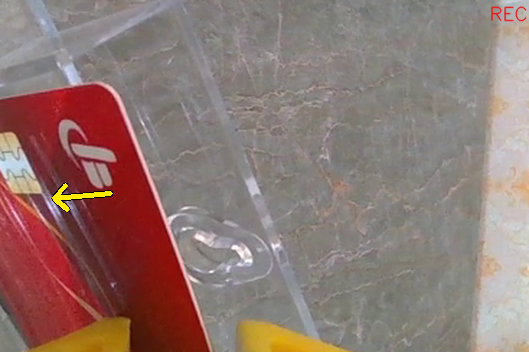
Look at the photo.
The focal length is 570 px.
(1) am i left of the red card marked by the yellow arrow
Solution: no
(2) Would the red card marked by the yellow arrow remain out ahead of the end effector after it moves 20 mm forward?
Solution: no
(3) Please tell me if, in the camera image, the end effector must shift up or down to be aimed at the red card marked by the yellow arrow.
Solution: Direction: up.
